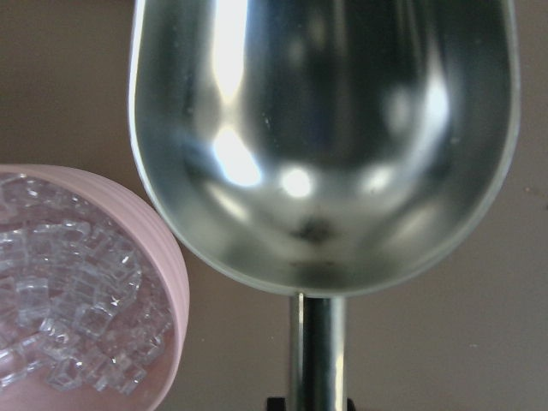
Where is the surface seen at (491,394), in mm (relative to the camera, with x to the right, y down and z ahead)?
(185, 162, 336)

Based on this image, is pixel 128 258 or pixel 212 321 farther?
pixel 212 321

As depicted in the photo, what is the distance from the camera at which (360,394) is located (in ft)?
1.158

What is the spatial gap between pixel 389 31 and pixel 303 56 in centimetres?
3.0

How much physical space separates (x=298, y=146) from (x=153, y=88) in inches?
2.03

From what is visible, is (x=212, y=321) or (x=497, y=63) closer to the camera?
(x=497, y=63)

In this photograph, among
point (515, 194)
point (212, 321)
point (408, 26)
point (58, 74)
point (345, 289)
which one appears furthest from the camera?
point (212, 321)

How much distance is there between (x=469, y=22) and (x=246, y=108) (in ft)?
0.258

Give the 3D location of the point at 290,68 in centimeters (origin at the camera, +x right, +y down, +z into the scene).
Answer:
(0.5, -4.6, 13.5)

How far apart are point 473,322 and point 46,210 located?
0.335 metres

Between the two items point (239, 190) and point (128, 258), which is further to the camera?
point (128, 258)

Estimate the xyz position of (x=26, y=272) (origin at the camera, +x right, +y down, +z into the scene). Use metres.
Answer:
(-0.181, 0.050, 0.288)

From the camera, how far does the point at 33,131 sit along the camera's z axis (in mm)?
322

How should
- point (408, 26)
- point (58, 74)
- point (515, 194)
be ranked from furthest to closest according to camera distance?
point (58, 74) > point (515, 194) > point (408, 26)

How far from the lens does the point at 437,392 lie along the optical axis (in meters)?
0.342

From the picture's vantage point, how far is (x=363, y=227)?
131 mm

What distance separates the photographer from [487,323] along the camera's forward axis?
1.039 ft

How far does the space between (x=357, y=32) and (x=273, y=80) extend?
3.2cm

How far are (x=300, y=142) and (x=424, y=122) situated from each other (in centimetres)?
4.3

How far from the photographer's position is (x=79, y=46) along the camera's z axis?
0.971 feet

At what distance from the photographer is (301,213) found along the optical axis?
0.134 m

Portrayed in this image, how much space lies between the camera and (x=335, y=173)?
0.446 feet

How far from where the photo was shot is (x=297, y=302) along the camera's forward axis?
0.356 ft
